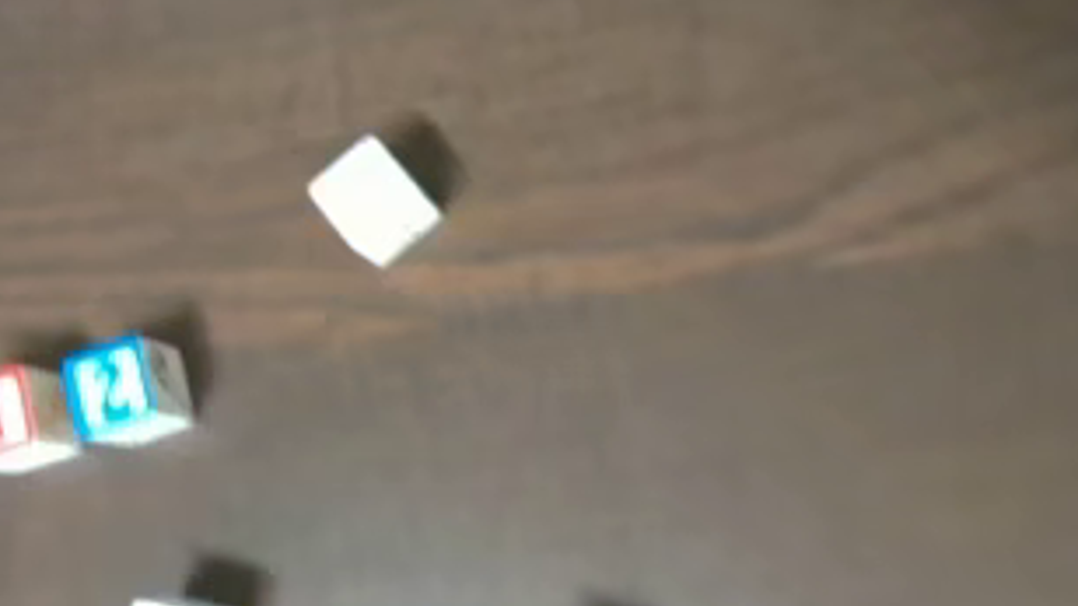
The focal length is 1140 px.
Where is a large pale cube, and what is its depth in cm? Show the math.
Location: (369, 194)
Opposite edges: (337, 159), (412, 246)
Size in the image = √((412 - 337)² + (246 - 159)²) = 115 px
Real size ≈ 4.1 cm
Depth = focal length · real size / size in the image = 1140 · 4.1 / 115 = 40.6 cm
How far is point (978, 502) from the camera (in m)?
0.395
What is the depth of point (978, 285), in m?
0.407
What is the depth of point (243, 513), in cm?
42.0
